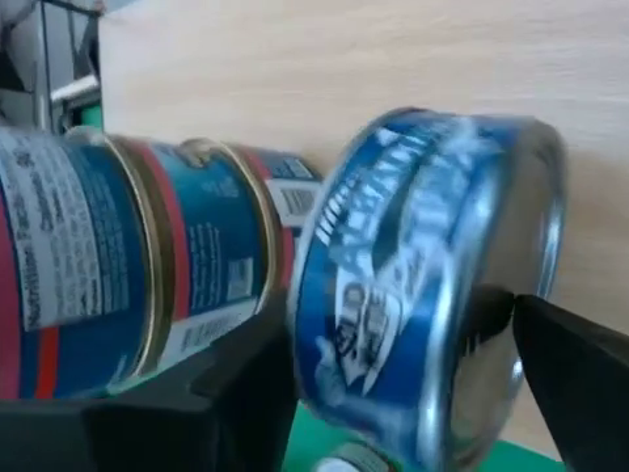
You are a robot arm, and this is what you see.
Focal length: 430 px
Distance, please: fingertips to the blue-labelled tin at x=433, y=262.
A: 1.1 centimeters
B: 1.7 centimeters
C: 4.0 centimeters
D: 2.6 centimeters
C: 4.0 centimeters
